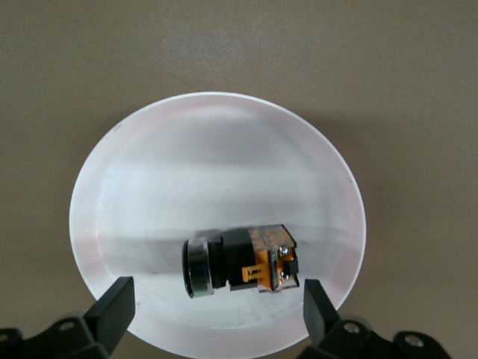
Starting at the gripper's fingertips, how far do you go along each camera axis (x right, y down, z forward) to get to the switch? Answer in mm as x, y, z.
(10, -10, 2)
